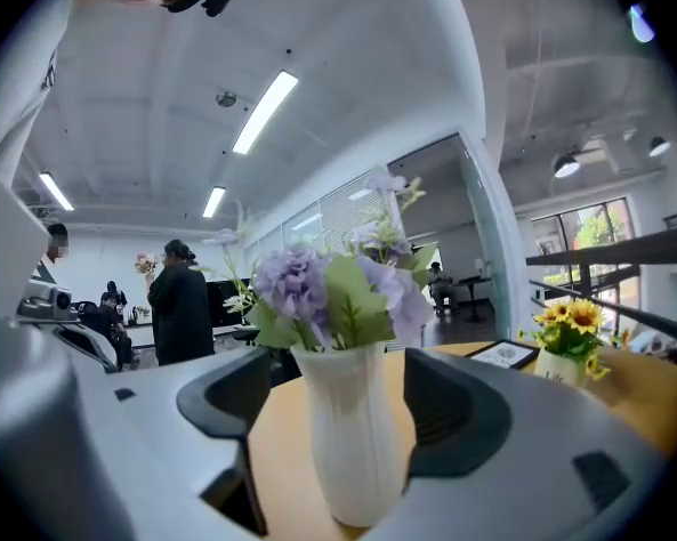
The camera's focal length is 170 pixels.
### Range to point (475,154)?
110.0 cm

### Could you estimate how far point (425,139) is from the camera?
137.1 cm

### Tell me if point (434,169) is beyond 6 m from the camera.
no

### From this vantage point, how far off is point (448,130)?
121.2 cm

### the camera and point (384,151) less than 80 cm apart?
no

